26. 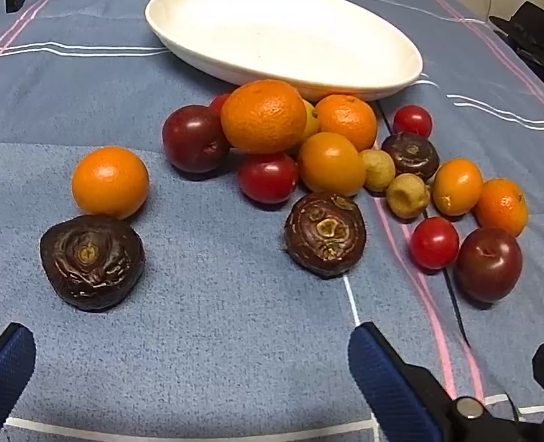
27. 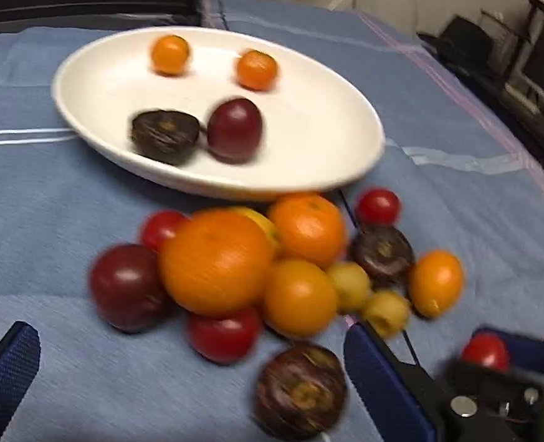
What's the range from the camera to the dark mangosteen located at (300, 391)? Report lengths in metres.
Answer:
Looks like 0.147m.
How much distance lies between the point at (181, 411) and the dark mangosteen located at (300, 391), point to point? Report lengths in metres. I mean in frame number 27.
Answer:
It's about 0.051m.
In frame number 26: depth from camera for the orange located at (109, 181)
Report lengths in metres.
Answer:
0.165m.
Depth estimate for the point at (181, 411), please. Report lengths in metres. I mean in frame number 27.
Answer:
It's roughly 0.145m from the lens.
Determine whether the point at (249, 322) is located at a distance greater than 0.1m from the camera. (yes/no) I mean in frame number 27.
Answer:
Yes.
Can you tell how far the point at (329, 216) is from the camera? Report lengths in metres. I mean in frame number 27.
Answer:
The depth is 0.207m.
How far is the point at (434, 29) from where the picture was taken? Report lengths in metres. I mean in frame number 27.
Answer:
Maybe 1.289m.
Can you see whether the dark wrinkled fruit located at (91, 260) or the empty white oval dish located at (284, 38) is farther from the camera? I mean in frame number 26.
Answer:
I think the empty white oval dish.
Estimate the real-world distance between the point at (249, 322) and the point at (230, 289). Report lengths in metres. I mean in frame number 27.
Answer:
Around 0.028m.
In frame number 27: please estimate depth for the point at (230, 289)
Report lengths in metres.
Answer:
0.138m, roughly.
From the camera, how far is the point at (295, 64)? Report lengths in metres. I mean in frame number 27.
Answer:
0.370m.
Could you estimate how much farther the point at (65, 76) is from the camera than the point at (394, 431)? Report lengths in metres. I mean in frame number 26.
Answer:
Roughly 0.179m.
